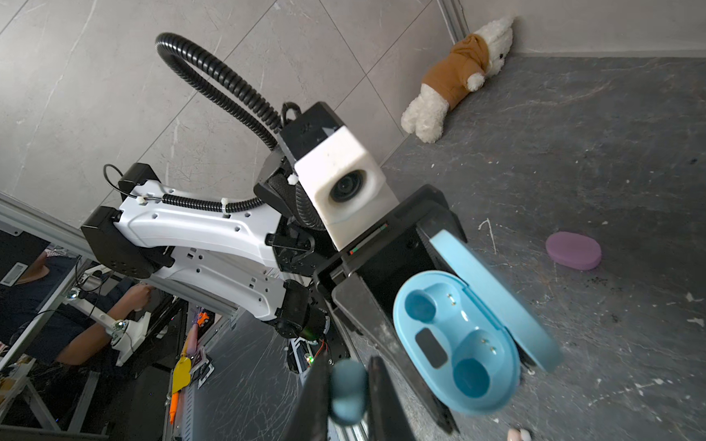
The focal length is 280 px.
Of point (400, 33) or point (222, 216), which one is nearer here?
point (222, 216)

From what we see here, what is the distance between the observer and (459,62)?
64.3 cm

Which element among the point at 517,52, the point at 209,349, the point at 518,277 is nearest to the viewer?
the point at 518,277

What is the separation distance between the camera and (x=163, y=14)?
1.690 ft

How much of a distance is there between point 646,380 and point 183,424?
91.9 centimetres

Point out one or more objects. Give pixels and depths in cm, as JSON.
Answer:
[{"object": "light blue earbud", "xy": [348, 392], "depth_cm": 8.3}, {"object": "shut lilac case", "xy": [573, 250], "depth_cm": 37.2}]

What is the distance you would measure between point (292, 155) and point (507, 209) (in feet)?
1.506

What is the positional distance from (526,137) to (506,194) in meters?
0.126

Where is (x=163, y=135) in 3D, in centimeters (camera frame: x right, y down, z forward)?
(-42.1, -17.6, 60.2)

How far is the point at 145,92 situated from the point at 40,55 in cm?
15.4

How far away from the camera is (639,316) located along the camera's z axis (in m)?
0.321

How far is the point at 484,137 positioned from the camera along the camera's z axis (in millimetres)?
594

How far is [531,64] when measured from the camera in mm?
616

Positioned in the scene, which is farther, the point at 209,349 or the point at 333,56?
the point at 209,349

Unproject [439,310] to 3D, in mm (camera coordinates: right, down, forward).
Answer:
(41, 40, 131)

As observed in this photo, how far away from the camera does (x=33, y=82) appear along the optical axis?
1.594 feet

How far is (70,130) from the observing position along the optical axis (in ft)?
1.754

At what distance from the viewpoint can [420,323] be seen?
0.128m
